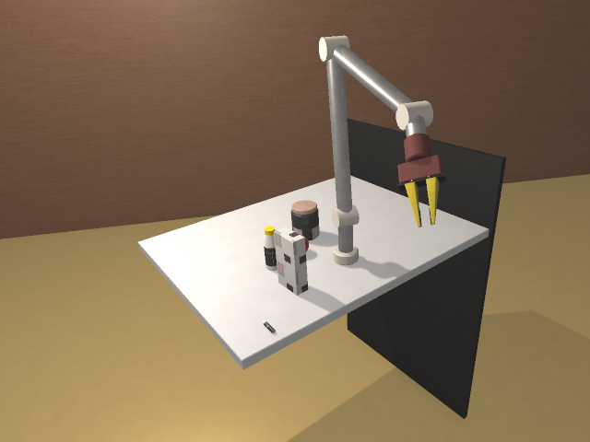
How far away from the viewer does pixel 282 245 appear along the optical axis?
115.7 cm

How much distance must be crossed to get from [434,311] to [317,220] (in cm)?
69.5

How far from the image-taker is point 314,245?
1.416 metres

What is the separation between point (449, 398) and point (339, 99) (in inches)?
54.56

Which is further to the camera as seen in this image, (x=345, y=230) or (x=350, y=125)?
(x=350, y=125)

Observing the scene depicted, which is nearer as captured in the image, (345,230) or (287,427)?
(345,230)

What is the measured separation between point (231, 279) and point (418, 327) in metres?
0.971

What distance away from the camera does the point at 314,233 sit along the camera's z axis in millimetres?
1437

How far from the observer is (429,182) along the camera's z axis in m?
0.877

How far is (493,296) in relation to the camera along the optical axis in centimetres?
252.3

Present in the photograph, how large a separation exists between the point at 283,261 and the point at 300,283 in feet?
0.243

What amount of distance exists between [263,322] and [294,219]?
16.85 inches

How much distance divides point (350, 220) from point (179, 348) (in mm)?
1482

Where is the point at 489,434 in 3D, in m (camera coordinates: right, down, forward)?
(0.777, 0.850, 1.747)

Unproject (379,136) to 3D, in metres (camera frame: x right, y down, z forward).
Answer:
(0.329, -0.328, 1.725)

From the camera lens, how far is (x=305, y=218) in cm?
140.2

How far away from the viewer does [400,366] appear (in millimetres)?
2075

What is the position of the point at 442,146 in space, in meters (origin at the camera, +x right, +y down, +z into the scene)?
(0.500, -0.251, 1.488)

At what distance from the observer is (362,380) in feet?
6.711

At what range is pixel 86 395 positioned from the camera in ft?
6.890
